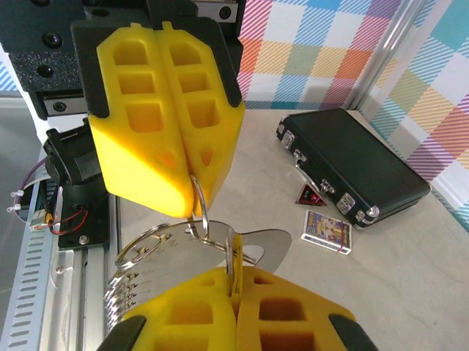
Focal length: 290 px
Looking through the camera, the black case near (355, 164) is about 59.1 cm away.
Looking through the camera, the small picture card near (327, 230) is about 52.2 cm away.
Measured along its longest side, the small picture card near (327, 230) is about 8.9 cm.
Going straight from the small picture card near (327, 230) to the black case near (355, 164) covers 16.2 cm.
